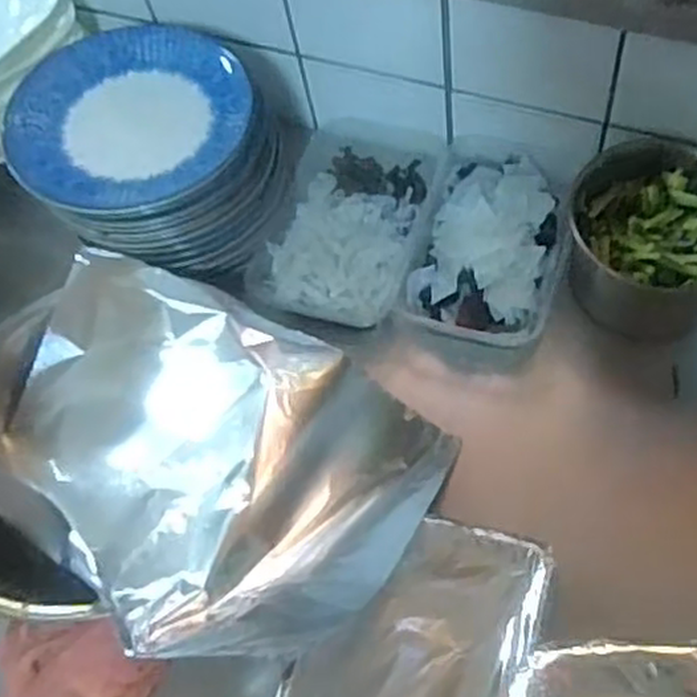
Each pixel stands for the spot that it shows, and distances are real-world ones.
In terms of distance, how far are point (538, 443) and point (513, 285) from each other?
0.140m

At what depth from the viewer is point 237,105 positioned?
2.412ft

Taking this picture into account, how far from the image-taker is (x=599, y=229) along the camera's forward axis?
2.417 feet

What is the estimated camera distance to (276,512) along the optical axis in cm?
65.0

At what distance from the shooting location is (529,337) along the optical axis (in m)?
0.733

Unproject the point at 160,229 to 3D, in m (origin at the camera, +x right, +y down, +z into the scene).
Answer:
(-0.154, -0.103, 0.751)

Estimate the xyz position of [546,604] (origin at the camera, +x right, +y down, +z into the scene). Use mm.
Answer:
(151, 191, 632)

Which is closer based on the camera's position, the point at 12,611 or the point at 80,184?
the point at 12,611

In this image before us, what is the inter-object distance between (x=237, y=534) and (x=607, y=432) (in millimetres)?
325

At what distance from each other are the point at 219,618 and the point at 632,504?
35.0 centimetres

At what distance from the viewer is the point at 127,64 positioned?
2.563ft

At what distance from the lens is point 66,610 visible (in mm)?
645

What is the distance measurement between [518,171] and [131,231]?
0.348m

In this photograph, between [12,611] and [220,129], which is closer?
[12,611]

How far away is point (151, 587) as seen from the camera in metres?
0.604

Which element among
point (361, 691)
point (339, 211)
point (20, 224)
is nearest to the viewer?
point (361, 691)

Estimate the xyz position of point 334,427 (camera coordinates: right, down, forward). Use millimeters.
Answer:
(-7, 61, 686)

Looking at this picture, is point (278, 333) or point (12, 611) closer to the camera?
point (12, 611)

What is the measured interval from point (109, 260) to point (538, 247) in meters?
0.372

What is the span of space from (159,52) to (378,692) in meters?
0.564

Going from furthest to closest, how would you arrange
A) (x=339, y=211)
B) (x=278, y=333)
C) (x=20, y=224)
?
(x=20, y=224) > (x=339, y=211) > (x=278, y=333)

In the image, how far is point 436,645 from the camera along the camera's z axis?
626 millimetres

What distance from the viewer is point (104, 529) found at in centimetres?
66.3
